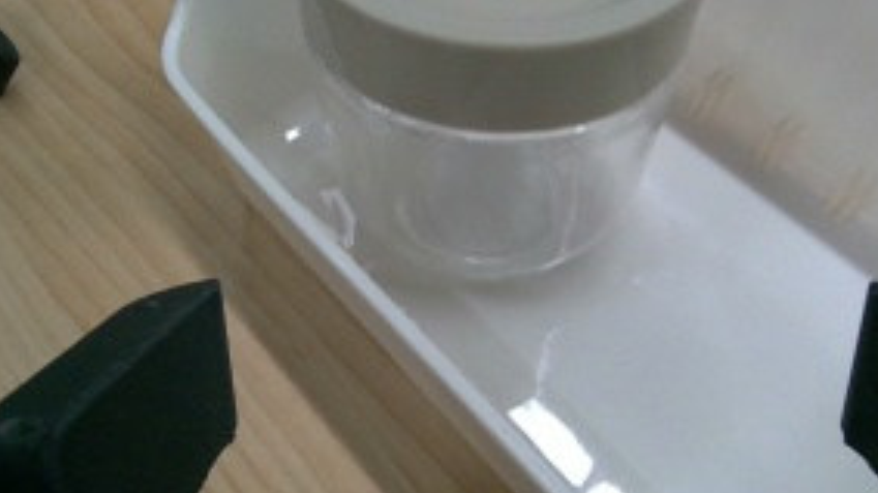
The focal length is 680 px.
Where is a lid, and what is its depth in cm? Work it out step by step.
Location: (497, 10)
Opposite edges: (302, 13), (693, 13)
Span in pixels = 693 - 302 = 391 px
True span: about 6.9 cm
Depth = focal length * true span / span in pixels = 680 * 6.9 / 391 = 12.0 cm
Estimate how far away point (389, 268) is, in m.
0.185
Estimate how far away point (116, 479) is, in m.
0.065
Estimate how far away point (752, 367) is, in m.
0.175
